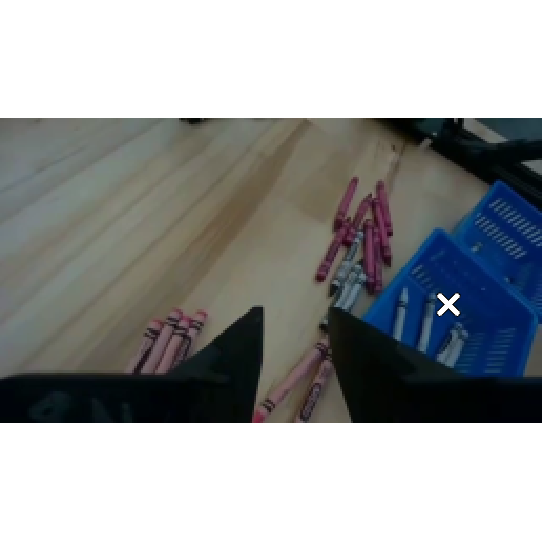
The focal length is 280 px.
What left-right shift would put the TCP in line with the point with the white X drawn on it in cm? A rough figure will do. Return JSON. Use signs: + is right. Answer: {"right_cm": 17}
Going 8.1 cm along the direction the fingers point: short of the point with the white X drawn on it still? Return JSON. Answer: {"value": true}
